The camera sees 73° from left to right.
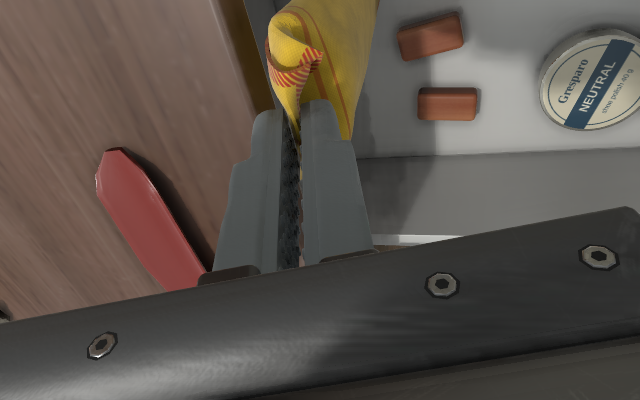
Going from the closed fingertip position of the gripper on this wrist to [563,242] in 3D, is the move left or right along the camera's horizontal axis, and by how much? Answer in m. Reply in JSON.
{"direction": "right", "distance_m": 0.041}

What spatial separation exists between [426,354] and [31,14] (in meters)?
0.198

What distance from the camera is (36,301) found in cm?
33.6

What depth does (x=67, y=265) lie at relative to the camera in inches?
11.37

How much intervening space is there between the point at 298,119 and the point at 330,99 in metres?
0.023

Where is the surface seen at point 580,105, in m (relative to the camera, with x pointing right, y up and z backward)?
(0.204, 0.074, -0.341)

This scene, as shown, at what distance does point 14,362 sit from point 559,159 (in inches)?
16.15

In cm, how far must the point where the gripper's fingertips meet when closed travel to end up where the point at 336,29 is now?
3.8

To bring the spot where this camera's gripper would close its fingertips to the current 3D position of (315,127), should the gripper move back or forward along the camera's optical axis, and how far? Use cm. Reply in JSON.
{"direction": "back", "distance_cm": 2.3}

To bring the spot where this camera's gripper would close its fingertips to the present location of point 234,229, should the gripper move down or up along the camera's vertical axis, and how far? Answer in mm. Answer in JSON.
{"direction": "down", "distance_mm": 31}

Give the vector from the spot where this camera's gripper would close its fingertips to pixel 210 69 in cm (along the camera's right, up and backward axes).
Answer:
(-3.5, 2.6, -1.6)

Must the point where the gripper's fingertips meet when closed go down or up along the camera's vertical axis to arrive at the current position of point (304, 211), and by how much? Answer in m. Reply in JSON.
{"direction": "down", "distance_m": 0.027}

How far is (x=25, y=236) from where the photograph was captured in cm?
28.0

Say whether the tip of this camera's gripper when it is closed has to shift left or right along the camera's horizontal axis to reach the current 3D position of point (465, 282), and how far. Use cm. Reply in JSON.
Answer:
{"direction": "right", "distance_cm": 2.7}

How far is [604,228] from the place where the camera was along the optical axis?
0.201 ft

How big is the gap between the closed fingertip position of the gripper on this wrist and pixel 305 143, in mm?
29

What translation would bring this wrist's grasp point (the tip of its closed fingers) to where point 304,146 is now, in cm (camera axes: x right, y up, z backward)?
(0.3, -0.9, 2.9)

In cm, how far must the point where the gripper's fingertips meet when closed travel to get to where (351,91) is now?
2.6

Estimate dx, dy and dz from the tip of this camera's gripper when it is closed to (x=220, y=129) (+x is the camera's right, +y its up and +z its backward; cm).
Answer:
(-3.5, 0.6, -3.3)

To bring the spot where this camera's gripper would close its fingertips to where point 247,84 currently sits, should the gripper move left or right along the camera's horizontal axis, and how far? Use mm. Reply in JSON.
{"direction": "left", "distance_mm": 21}
